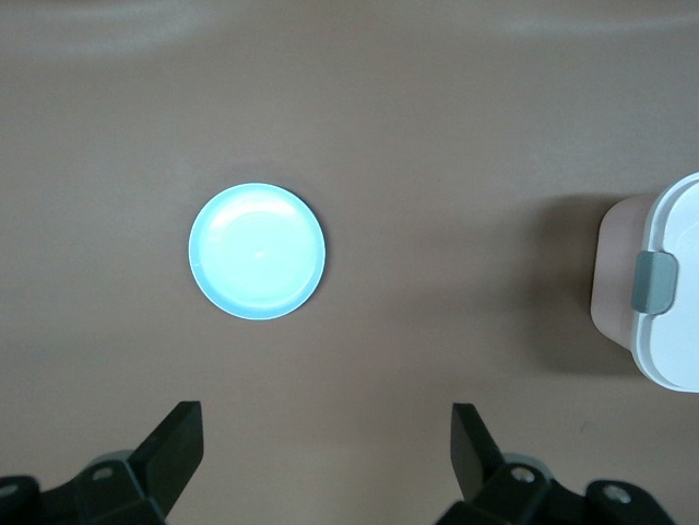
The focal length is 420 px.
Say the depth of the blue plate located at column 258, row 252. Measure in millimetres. 587 mm
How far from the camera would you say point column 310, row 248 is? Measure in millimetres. 583 mm
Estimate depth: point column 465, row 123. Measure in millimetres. 569 mm
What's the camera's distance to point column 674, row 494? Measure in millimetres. 633 mm
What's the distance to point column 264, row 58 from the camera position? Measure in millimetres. 559 mm
